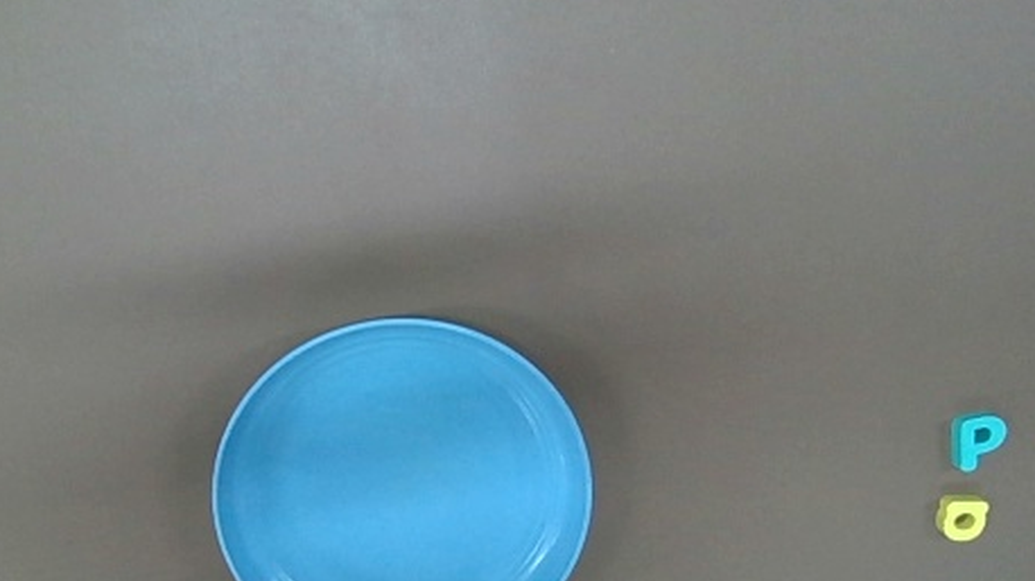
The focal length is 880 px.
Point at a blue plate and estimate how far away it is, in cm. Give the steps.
Location: (401, 471)
Edge pixels: (213, 492), (590, 492)
Size in the image = 590 - 213 = 377 px
True size: about 19.7 cm
Distance = focal length * true size / size in the image = 880 * 19.7 / 377 = 46.0 cm
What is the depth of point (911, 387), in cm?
47.1
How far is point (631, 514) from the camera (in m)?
0.49
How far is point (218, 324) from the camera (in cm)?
45.5
